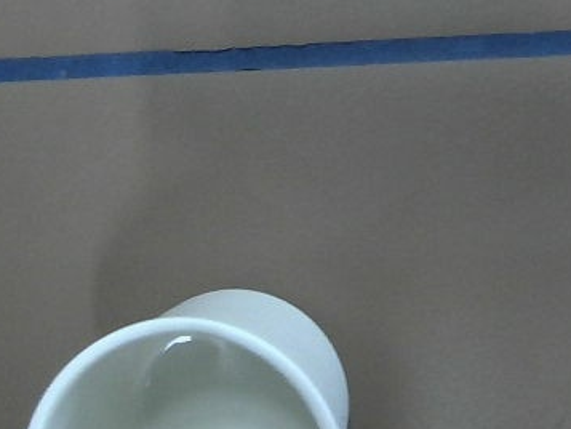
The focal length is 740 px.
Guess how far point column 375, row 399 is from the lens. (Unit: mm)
301mm
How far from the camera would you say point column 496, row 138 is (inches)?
11.4in
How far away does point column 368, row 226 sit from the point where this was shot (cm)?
29.8cm
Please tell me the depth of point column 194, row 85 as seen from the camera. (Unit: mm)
304mm
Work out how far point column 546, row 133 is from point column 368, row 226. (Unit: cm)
8.0cm
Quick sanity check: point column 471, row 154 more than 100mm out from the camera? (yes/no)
Yes
